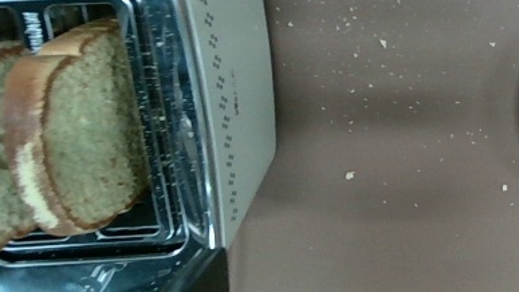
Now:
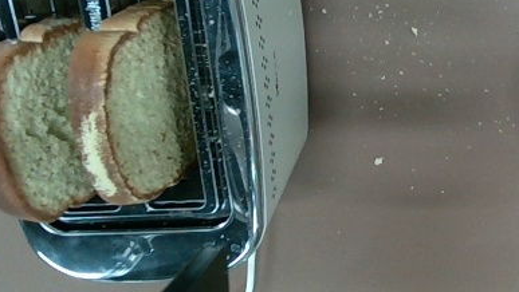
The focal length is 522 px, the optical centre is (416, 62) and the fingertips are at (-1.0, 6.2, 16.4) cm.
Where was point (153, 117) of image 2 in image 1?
[100, 143]
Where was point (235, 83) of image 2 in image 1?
[186, 106]
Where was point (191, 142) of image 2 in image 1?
[144, 166]
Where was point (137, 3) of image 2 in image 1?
[84, 24]
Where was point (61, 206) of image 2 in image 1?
[2, 238]
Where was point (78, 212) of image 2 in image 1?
[24, 242]
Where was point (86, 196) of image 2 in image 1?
[31, 225]
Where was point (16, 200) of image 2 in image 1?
out of view
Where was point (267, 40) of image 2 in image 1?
[224, 59]
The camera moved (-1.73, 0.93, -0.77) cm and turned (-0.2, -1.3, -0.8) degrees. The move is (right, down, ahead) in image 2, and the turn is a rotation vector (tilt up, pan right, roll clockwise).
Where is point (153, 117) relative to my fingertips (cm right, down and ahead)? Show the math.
In image 1: (100, 143)
Lens distortion: small
Corrected for the turn = (100, 143) rotated by (0.2, 1.3, 0.8) degrees = (115, 136)
Shift in x = 115 - 153 = -38 px
Pixels from centre = 115 - 416 = -301 px
Depth = (focal length × move right - pixels from centre × move ahead) / shift = (522 × (-1.73) - (-301) × (-0.77)) / (-38) = (-903.06 - 231.77) / (-38) = -1134.83 / (-38) = 29.9 cm
Right of the camera ≈ -15.2 cm
Down from the camera ≈ 3.2 cm
Offset = (right, down, depth) - fingertips = (-15.2, 3.2, 29.9) - (-1.0, 6.2, 16.4) = (-14.2, -3.0, 13.5) cm
If I closed now, would that point be between the fingertips? no
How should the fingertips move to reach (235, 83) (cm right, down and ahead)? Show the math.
In image 1: (186, 106)
Lens distortion: small
Corrected for the turn = (186, 106) rotated by (0.2, 1.3, 0.8) degrees = (199, 101)
Shift in x = 199 - 235 = -36 px
Pixels from centre = 199 - 416 = -217 px
Depth = (focal length × move right - pixels from centre × move ahead) / shift = (522 × (-1.73) - (-217) × (-0.77)) / (-36) = (-903.06 - 167.09) / (-36) = -1070.15 / (-36) = 29.7 cm
Right of the camera = (x - centre x) × depth / focal length = (235 - 416) × 29.7 / 522 = -10.3 cm
Down from the camera = (y - centre y) × depth / focal length = (83 - 62) × 29.7 / 522 = 1.2 cm
Offset = (right, down, depth) - fingertips = (-10.3, 1.2, 29.7) - (-1.0, 6.2, 16.4) = (-9.3, -5.0, 13.3) cm
If I closed now, would that point be between the fingertips? no
